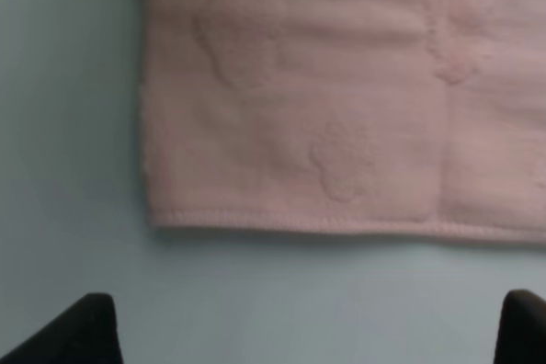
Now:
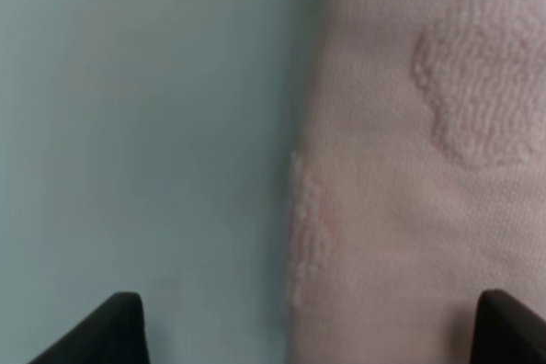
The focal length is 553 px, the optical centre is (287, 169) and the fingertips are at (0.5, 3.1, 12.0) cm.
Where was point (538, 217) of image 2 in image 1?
[276, 115]
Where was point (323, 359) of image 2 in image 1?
[163, 203]
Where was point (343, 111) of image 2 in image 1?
[162, 60]
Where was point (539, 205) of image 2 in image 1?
[276, 108]
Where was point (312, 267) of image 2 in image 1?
[153, 146]
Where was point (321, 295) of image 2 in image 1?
[159, 162]
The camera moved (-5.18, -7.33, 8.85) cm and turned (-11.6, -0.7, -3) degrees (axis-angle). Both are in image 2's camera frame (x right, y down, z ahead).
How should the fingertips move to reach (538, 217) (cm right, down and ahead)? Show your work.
Same point in image 1: (276, 115)
Lens distortion: small
Without the rotation = (276, 115) rotated by (11.6, 0.7, 3) degrees = (288, -2)
Parallax in x = 288 - 538 = -250 px
Pixels from centre = 288 - 287 = 1 px
Depth = (focal length * move right - pixels from centre * move ahead) / parallax = (553 * (-5.18) - 1 * 8.85) / (-250) = (-2864.54 - 8.85) / (-250) = -2873.39 / (-250) = 11.5 cm
Right of the camera = (x - centre x) * depth / focal length = (538 - 287) * 11.5 / 553 = 5.2 cm
Down from the camera = (y - centre y) * depth / focal length = (217 - 169) * 11.5 / 553 = 1.0 cm
From the fingertips = (right, down, depth) - fingertips = (5.2, 1.0, 11.5) - (0.5, 3.1, 12.0) = (4.7, -2.1, -0.5) cm
Is that point where the fingertips would close? no
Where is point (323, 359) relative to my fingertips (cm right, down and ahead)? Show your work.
Same point in image 1: (163, 203)
Lens distortion: small
Without the rotation = (163, 203) rotated by (11.6, 0.7, 3) degrees = (170, 84)
Parallax in y = 84 - 359 = -275 px
Pixels from centre = 84 - 169 = -85 px
Depth = (focal length * move down - pixels from centre * move ahead) / parallax = (553 * (-7.33) - (-85) * 8.85) / (-275) = (-4053.49 - (-752.25)) / (-275) = -3301.24 / (-275) = 12.0 cm
Right of the camera = (x - centre x) * depth / focal length = (323 - 287) * 12.0 / 553 = 0.8 cm
Down from the camera = (y - centre y) * depth / focal length = (359 - 169) * 12.0 / 553 = 4.1 cm
From the fingertips = (right, down, depth) - fingertips = (0.8, 4.1, 12.0) - (0.5, 3.1, 12.0) = (0.3, 1.0, 0.0) cm
Is that point where the fingertips would close? yes
